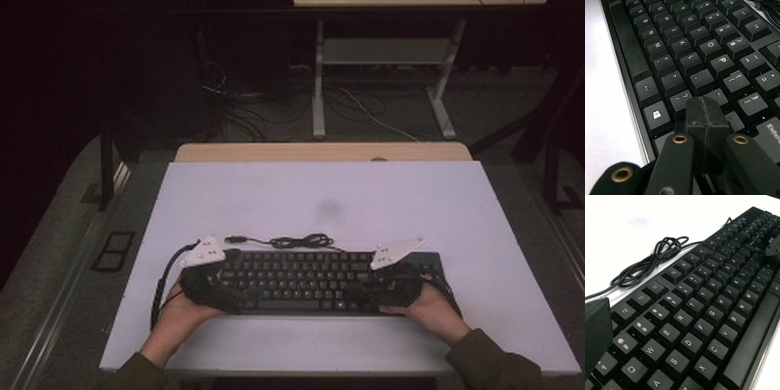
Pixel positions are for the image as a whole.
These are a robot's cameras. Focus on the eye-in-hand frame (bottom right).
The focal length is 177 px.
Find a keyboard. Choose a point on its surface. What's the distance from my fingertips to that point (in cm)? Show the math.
Where the fingertips would meet: at (697, 302), depth: about 11.2 cm
Keyboard: at (700, 313), depth: about 16.4 cm
Forward = object depth - fingertip depth = 16.4 - 11.2 = 5.2 cm
Right of the fingertips: about 0.8 cm
Down from the fingertips: about 1.3 cm
Straight-line distance = sqrt(forward^2 + right^2 + down^2) = sqrt(5.2^2 + 0.8^2 + 1.3^2) = 5.4 cm
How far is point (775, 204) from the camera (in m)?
0.464
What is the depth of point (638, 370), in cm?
12.1
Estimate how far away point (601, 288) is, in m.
0.191
